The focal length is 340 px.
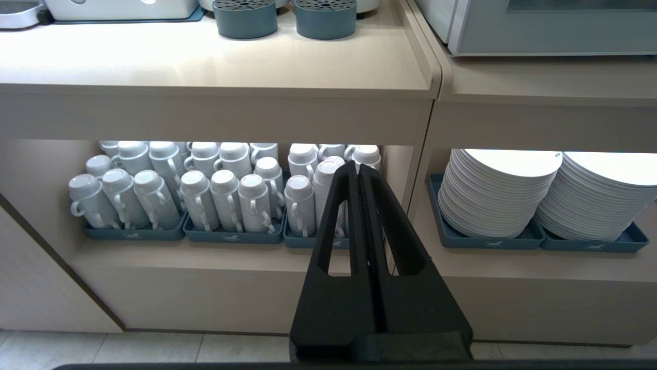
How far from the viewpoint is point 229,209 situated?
2.814 feet

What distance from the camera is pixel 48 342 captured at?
1108 millimetres

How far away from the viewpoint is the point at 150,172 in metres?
0.853

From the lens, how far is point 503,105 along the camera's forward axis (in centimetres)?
50.1

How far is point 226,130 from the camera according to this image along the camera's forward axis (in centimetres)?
54.7

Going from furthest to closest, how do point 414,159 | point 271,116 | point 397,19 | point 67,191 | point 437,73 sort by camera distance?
point 67,191, point 397,19, point 414,159, point 271,116, point 437,73

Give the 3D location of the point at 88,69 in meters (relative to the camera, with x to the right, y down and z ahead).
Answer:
(-0.386, -0.186, 0.540)

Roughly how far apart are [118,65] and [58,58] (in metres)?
0.121

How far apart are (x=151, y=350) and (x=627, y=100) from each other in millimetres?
1352

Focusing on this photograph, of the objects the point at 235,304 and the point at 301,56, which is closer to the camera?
the point at 301,56

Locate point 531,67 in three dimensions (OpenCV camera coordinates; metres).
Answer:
(0.335, -0.195, 0.557)

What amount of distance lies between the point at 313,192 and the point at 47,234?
0.636m

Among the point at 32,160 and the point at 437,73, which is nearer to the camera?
the point at 437,73

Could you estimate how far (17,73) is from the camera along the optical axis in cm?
52.7

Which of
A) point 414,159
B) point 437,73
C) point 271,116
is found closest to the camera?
point 437,73

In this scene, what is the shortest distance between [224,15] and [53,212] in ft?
2.071

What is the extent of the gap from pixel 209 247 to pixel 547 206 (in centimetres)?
91.1

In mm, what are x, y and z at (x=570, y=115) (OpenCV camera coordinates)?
(364, -105, 506)

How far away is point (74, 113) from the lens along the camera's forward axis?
0.534 metres

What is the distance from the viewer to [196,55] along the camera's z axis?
0.582m

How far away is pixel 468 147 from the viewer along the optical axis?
0.563m

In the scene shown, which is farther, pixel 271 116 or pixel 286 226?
pixel 286 226

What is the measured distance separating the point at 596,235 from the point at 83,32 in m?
1.275
